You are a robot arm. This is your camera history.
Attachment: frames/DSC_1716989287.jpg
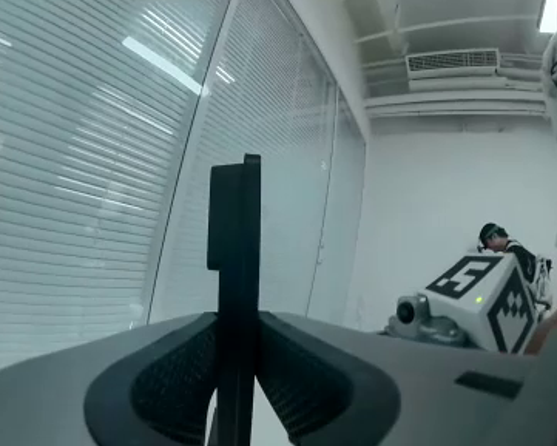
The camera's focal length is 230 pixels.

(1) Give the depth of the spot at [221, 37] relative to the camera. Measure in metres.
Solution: roughly 0.603 m
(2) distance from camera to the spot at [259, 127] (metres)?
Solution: roughly 0.854 m
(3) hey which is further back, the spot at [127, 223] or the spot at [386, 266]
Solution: the spot at [386, 266]
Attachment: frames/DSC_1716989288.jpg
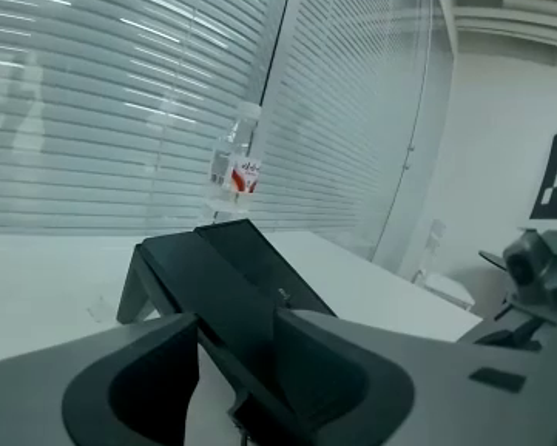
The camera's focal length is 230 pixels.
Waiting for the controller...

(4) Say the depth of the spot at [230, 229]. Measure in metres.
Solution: roughly 0.199 m
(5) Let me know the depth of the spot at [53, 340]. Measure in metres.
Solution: roughly 0.122 m
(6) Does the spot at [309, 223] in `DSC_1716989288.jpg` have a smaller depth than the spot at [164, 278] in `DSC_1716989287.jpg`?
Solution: no
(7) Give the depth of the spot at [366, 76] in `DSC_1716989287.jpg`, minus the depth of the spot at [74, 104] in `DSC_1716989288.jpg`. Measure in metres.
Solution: 2.183 m
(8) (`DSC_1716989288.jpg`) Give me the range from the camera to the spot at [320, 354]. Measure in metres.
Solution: roughly 0.081 m
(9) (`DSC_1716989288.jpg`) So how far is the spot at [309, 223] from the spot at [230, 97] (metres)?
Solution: roughly 0.440 m
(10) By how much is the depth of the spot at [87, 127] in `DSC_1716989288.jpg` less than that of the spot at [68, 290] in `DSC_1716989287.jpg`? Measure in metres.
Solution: 0.130 m
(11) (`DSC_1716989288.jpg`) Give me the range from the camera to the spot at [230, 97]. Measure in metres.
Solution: roughly 0.383 m
